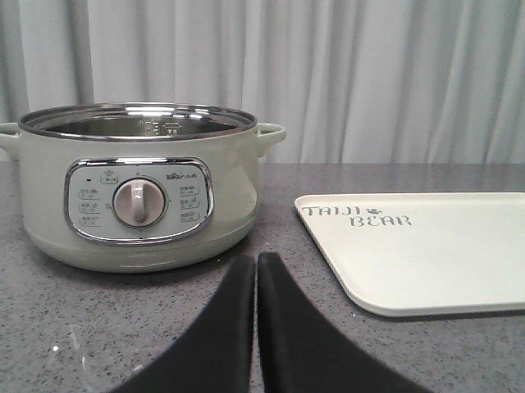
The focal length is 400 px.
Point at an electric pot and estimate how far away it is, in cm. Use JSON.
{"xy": [134, 187], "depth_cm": 32.2}
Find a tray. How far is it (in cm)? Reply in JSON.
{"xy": [407, 254], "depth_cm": 43.1}
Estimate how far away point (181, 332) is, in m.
0.31
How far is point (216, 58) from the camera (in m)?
0.76
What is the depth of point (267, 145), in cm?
43.8
